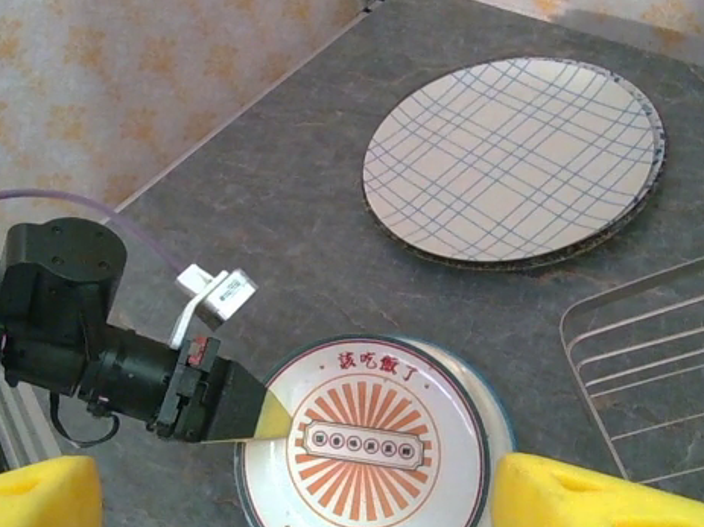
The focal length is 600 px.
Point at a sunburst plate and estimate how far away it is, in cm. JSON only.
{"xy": [373, 465], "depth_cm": 43.7}
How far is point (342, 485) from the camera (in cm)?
43.5
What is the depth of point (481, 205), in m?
0.53
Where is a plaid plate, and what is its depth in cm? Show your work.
Location: (511, 161)
Edge pixels: (362, 163), (663, 163)
Apparent size = 663 − 362 = 301 px
Actual size ≈ 26.1 cm
Depth = focal length × actual size / apparent size = 600 × 26.1 / 301 = 52.0 cm
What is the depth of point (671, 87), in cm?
56.6
